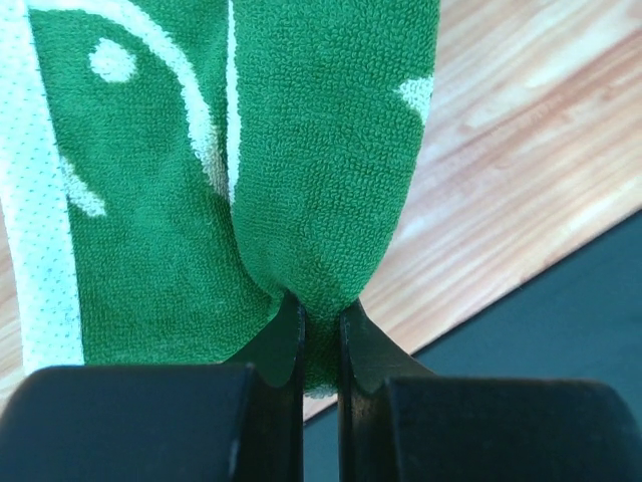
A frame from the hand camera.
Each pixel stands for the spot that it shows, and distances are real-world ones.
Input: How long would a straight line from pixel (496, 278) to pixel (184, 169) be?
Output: Roughly 13.4cm.
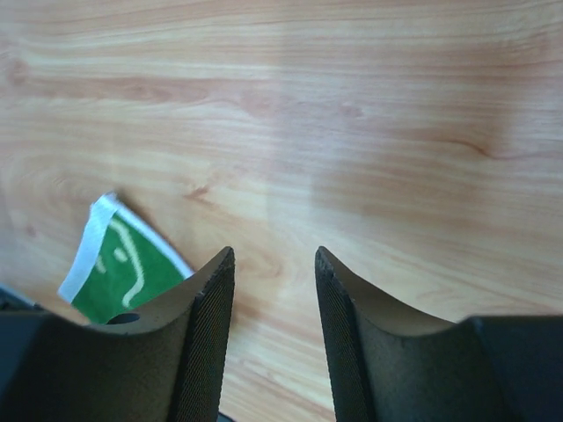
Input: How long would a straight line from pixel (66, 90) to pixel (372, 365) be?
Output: Roughly 27.7cm.
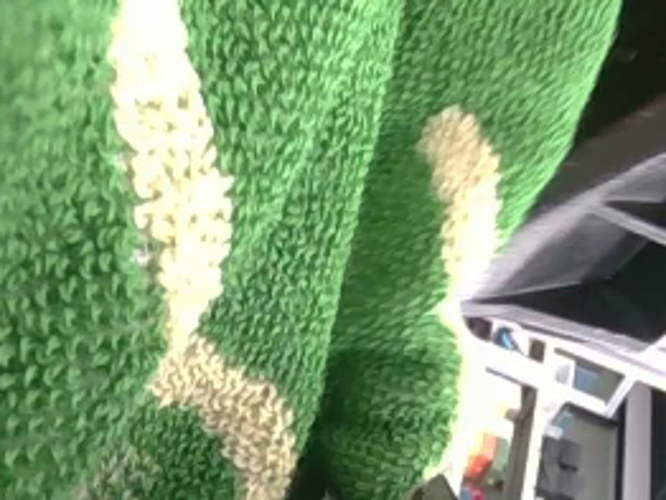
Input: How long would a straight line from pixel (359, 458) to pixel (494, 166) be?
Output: Roughly 4.0cm.
